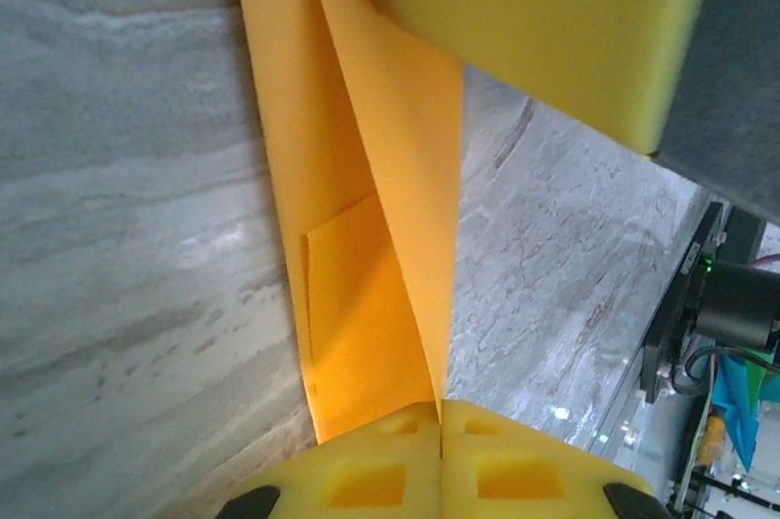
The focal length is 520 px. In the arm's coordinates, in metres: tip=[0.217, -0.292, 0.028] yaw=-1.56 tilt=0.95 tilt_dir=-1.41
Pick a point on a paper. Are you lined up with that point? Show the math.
Paper: at (377, 250)
Going straight down, the gripper lands at: (365, 395)
Error right in the image ≈ 0.000 m
Error up in the image ≈ 0.032 m
Image right, in the arm's axes = (cos(yaw), sin(yaw)) = (cos(-1.56), sin(-1.56)) = (0.011, -1.000)
Image up, in the arm's axes = (-sin(yaw), cos(yaw)) = (1.000, 0.011)
Move = error right · image right + error up · image up = 0.000 · (0.011, -1.000) + 0.032 · (1.000, 0.011) = (0.032, 0.000) m
New position = tip + move = (0.217, -0.292) + (0.032, 0.000) = (0.249, -0.292) m
Length of the move = √(0.032² + 0.000²) = 0.032 m
Lined up (within 0.02 m)? 0.032 ≥ 0.02, so no
